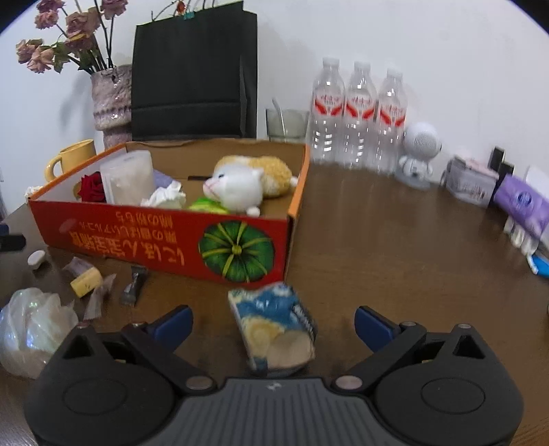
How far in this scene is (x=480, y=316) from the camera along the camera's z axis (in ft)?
0.620

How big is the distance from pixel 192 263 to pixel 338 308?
0.417 feet

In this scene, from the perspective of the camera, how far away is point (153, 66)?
373mm

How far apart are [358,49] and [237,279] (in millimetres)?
508

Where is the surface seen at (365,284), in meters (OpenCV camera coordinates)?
(0.085, 0.034, 0.227)

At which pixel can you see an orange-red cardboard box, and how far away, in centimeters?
[137, 236], 20.0 centimeters

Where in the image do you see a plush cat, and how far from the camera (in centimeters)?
(240, 181), 25.5 centimeters

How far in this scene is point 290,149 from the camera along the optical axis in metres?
0.358

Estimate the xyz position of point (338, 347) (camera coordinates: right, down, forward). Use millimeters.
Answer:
(46, 73, 172)

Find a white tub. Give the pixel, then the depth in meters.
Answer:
[128, 176], 0.249 meters

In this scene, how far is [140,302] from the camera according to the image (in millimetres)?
193

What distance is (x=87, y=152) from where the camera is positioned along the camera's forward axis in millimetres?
432

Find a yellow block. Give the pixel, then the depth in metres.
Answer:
(85, 281), 0.188 metres

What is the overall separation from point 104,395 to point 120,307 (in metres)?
0.171

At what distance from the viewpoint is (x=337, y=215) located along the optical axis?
33.2 centimetres

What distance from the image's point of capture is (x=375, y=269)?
24.4cm

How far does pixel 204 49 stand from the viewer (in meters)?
0.347

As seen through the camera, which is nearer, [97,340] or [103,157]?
[97,340]

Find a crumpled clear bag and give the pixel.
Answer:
(33, 329)

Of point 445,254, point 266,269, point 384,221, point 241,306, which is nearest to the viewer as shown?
point 241,306

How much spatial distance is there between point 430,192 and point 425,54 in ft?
1.015

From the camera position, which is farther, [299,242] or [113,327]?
[299,242]
